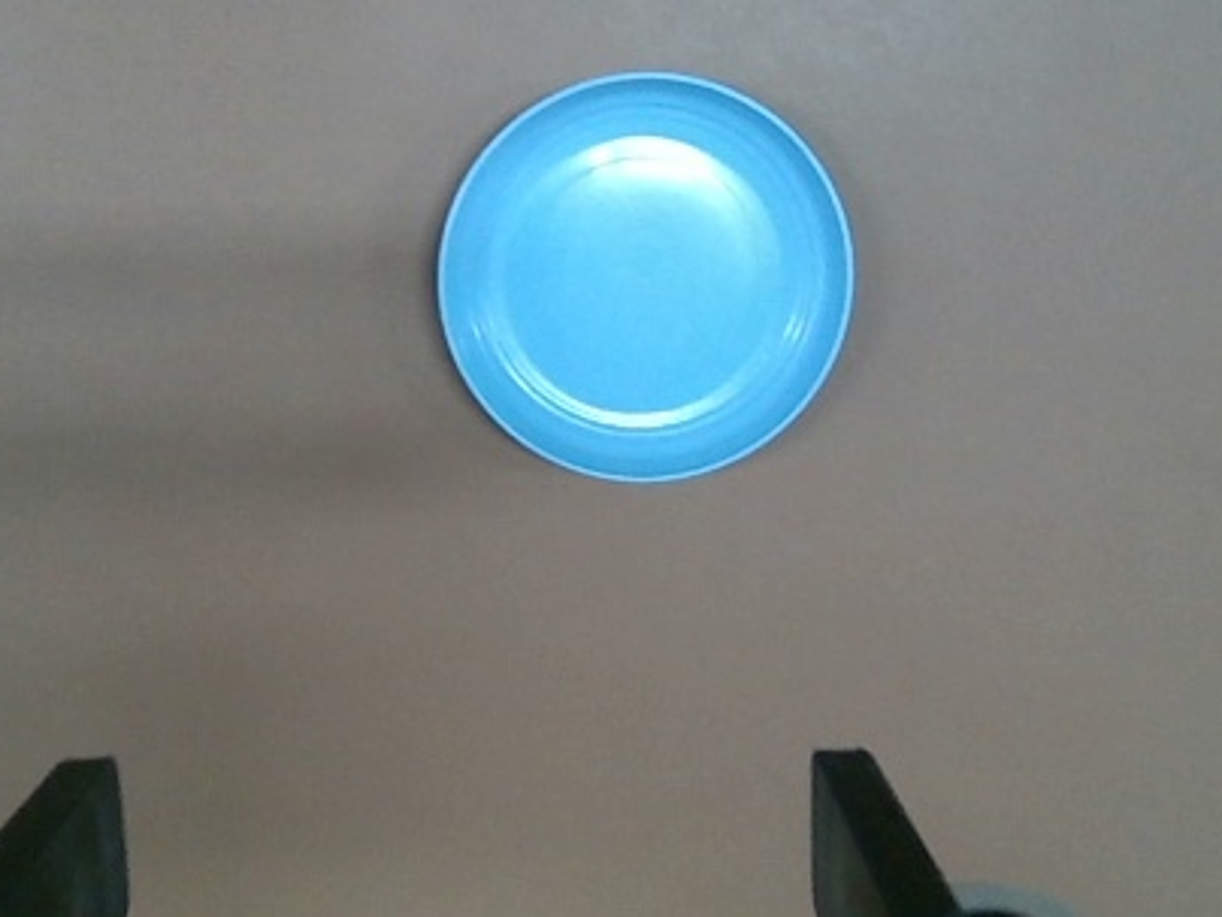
The blue plate located at [645, 246] measures 20cm across.
Seen from the camera, the blue plate located at [645, 246] lies at a depth of 57cm.
